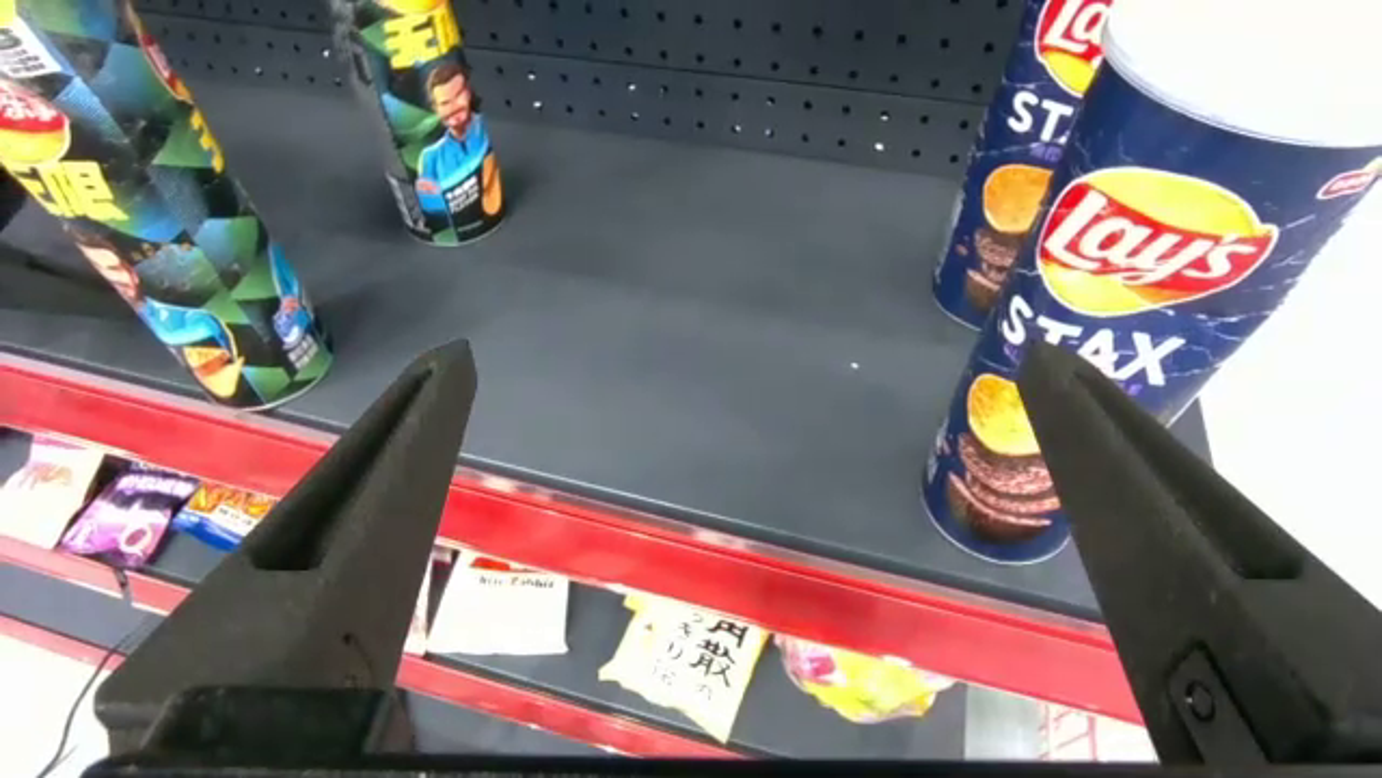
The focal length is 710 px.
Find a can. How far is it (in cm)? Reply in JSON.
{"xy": [109, 143], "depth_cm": 24.1}
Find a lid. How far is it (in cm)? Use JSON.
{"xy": [1264, 65], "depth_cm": 13.9}
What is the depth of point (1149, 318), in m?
0.182
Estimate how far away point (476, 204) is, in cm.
42.4
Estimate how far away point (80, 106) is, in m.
0.231
